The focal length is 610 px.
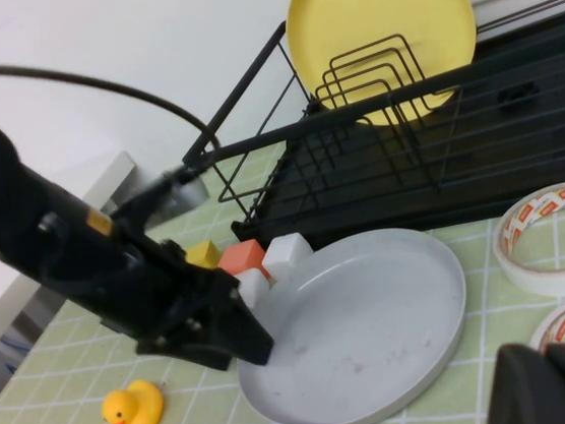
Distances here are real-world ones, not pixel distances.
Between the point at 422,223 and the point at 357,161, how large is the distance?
12.0cm

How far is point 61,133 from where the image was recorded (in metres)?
1.047

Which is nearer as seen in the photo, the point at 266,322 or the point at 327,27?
the point at 266,322

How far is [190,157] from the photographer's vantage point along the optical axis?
1.806 ft

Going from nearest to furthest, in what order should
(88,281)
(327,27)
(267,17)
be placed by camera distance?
(88,281) < (327,27) < (267,17)

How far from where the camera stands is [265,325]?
518mm

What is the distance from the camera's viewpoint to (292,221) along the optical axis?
59.7cm

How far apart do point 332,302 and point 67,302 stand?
0.382m

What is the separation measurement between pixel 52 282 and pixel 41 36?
0.652m

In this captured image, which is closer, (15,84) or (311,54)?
(311,54)

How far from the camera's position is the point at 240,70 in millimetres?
853

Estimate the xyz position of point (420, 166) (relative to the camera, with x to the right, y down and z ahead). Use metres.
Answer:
(0.120, -0.040, 0.537)

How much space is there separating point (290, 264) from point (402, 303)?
12.6cm

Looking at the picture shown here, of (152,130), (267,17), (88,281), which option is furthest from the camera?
(152,130)

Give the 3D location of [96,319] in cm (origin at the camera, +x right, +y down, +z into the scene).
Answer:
(-20.3, 11.7, 67.5)

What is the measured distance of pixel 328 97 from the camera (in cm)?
63.7

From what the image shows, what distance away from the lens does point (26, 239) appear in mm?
357

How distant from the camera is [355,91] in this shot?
0.642 m

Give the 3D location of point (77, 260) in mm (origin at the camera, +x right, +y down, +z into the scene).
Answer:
(-124, 30, 378)

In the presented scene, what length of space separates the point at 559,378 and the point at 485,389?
11.75 inches

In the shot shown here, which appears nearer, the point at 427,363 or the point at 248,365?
the point at 427,363

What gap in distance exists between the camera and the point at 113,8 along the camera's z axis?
2.777 feet

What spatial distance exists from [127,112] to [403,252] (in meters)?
0.614
